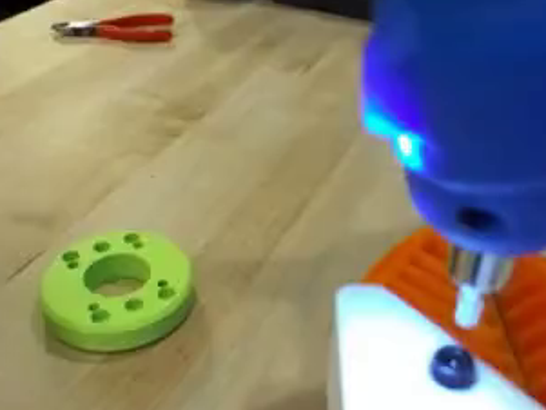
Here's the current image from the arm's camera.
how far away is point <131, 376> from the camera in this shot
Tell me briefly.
356 millimetres or so.
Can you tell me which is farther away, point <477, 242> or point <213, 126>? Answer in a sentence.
Point <213, 126> is further away.
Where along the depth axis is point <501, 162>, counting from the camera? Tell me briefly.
Depth: 85 millimetres.
